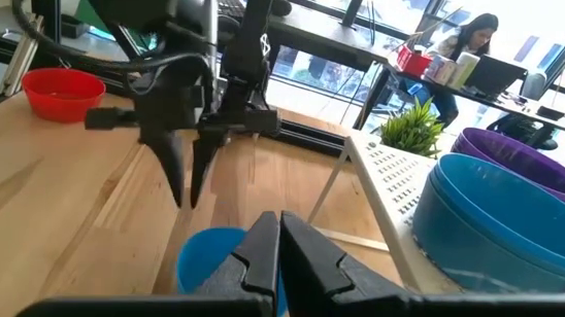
The gripper backs away from the purple bowl @ (522, 163) by moving to the left.
Looking at the gripper, you'd find the blue mini bowl @ (509, 209) off to the right in this shot.
